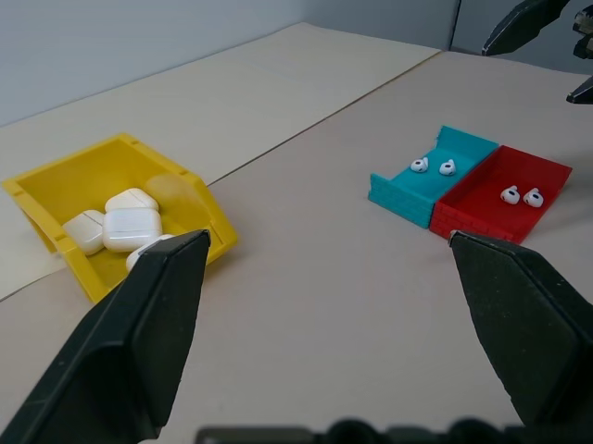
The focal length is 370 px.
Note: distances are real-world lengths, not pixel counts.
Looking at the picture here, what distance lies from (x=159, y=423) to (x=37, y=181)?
320mm

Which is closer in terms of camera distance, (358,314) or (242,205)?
(358,314)

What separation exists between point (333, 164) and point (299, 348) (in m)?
0.245

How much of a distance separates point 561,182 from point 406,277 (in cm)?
21.3

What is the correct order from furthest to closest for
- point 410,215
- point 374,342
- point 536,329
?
1. point 410,215
2. point 374,342
3. point 536,329

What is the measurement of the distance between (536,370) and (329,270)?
240 mm

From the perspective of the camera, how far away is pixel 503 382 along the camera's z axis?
7.8 cm

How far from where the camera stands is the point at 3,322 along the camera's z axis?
279mm

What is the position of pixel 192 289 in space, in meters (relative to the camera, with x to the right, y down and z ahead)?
(-0.025, 0.016, 0.086)

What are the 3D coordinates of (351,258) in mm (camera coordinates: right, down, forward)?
(47, 31, 317)

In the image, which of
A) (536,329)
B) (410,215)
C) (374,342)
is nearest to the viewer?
(536,329)

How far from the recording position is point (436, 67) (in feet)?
2.234

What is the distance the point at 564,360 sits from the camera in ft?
0.201

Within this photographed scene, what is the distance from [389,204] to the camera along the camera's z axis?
363 millimetres

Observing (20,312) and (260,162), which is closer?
(20,312)

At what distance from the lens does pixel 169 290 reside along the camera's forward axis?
72mm

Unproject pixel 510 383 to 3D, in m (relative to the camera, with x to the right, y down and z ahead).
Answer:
(0.045, 0.034, 0.075)

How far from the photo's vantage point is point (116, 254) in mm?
321

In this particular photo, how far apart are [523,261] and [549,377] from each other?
2.2 cm

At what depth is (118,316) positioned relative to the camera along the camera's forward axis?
0.203 feet

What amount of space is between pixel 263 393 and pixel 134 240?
170 mm

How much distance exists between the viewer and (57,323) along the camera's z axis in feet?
0.905
